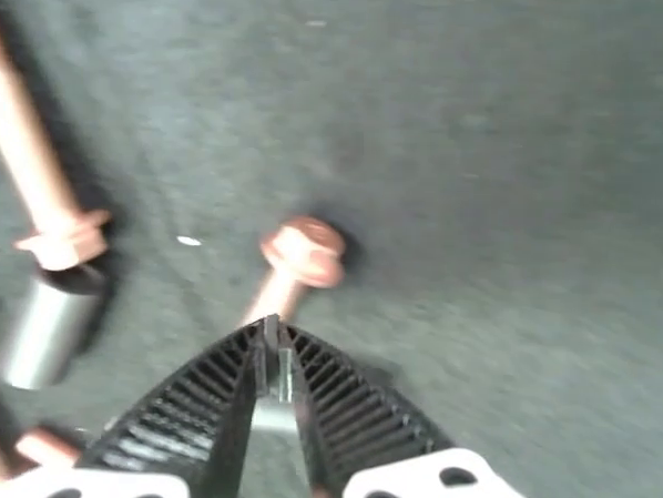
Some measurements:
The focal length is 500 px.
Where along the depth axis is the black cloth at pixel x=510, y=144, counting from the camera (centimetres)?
Roughly 12.7 centimetres from the viewpoint.
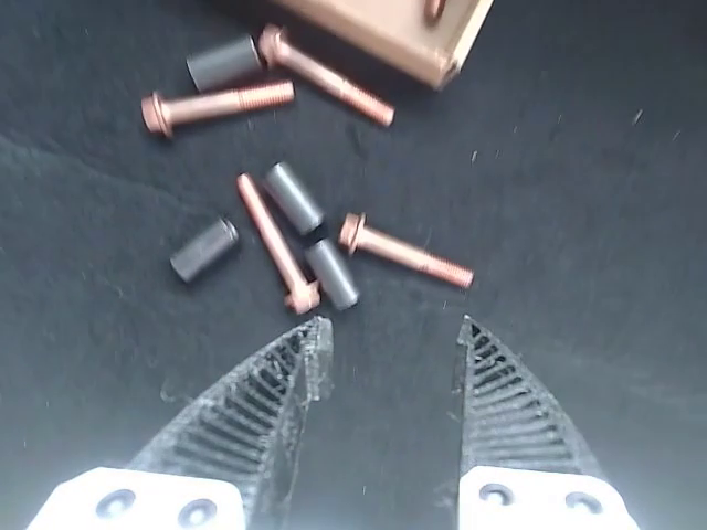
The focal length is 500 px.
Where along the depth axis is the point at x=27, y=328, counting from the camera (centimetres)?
Roughly 26.8 centimetres from the viewpoint.
